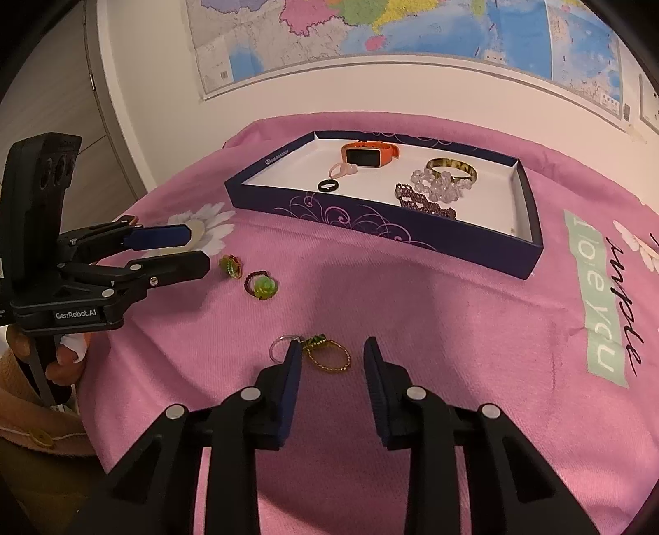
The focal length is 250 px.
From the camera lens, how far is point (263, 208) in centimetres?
24.1

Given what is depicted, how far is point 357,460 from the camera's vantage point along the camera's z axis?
0.306ft

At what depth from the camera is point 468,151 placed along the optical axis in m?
0.248

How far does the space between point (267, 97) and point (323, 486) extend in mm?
622

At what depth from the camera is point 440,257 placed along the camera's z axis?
0.550 feet

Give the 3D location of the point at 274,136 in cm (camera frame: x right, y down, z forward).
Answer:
(-11.9, -31.7, 46.2)

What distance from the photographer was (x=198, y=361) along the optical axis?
139mm

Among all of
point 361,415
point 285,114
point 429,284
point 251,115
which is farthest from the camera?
point 251,115

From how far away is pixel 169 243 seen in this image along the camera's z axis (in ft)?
0.594

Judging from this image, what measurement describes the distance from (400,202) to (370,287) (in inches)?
4.13

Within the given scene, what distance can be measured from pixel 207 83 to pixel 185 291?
64.4cm

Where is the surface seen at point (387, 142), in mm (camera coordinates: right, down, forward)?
(77, -193, 298)

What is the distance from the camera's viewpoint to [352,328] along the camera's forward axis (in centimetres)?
14.2

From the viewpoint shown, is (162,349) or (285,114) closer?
(162,349)

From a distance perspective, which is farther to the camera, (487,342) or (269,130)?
(269,130)

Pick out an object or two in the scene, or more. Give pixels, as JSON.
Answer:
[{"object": "gold beaded ring", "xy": [328, 357]}]

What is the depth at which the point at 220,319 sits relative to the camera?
160 millimetres

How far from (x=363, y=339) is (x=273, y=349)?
2.03 inches
